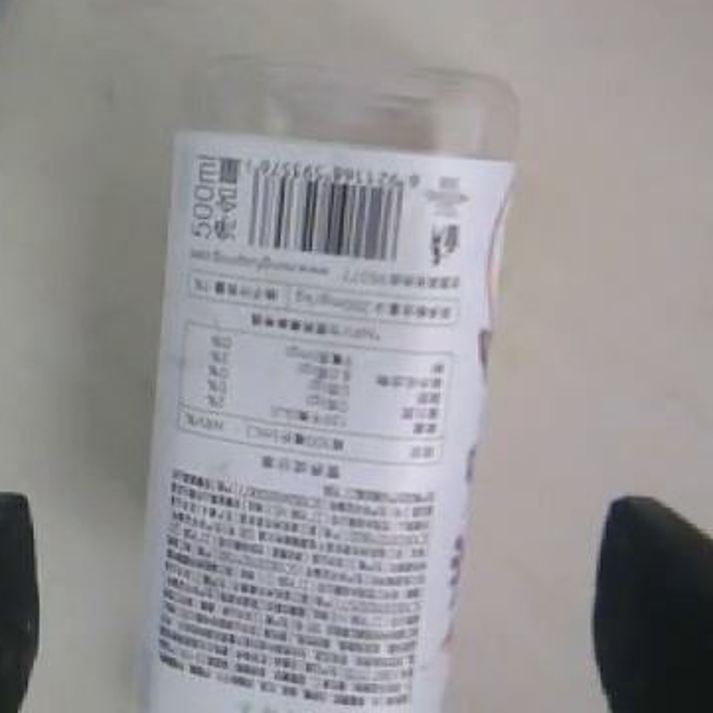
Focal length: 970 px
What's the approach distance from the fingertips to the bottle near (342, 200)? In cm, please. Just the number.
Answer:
5.0
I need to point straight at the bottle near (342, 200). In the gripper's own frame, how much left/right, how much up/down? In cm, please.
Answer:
0.3 to the right / 3.3 up
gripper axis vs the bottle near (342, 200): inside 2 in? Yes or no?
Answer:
yes
